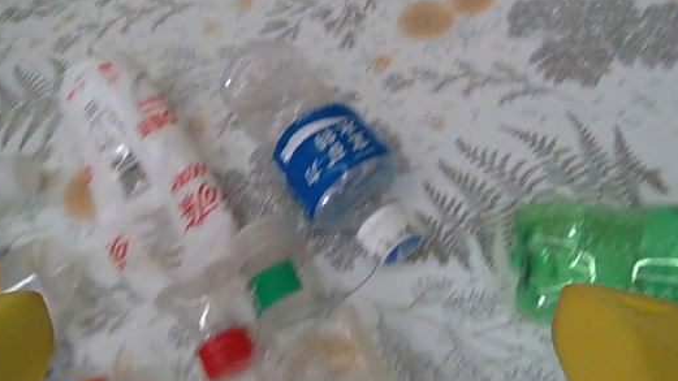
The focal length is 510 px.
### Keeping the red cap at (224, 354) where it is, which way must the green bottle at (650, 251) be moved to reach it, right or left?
left

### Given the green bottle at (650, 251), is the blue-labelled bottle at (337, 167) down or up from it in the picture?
up

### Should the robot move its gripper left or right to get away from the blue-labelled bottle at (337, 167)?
left

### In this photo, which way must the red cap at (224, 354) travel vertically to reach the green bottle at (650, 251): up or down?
up

